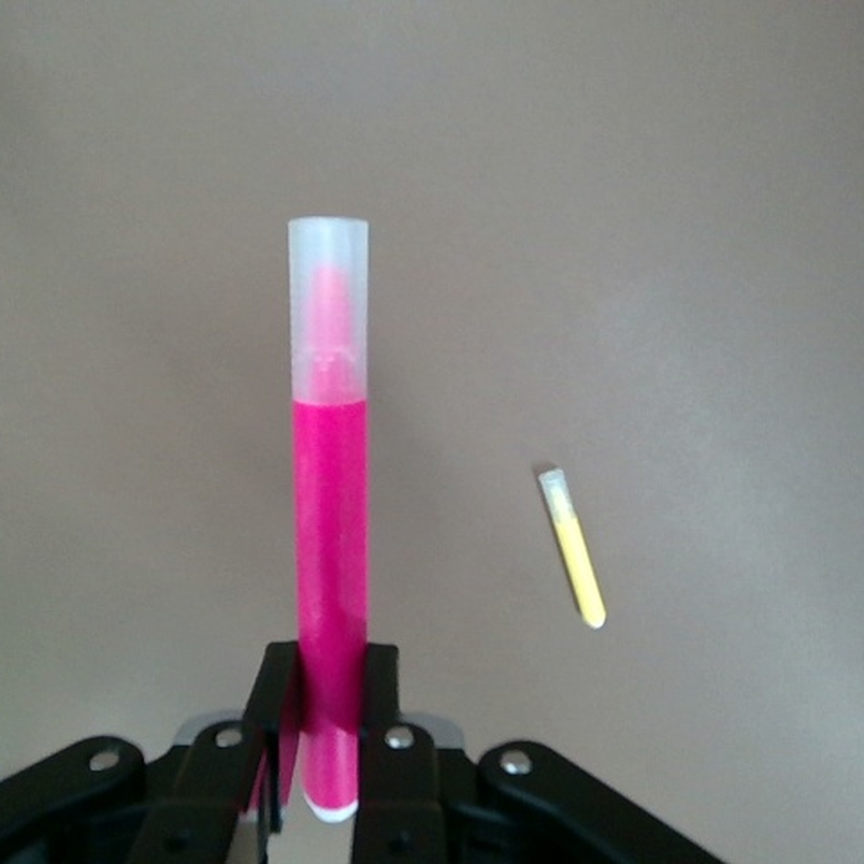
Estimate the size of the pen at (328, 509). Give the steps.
True size ≈ 12.5 cm
Opposite edges: (328, 218), (328, 821)
Size in the image = 821 - 218 = 603 px
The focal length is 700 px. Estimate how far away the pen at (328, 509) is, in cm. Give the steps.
Distance = focal length × true size / size in the image = 700 × 12.5 / 603 = 14.5 cm
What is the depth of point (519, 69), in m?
0.356
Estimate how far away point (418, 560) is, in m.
0.480
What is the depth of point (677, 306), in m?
0.415
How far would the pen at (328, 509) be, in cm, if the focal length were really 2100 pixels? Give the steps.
Distance = focal length × true size / size in the image = 2100 × 12.5 / 603 = 43.5 cm
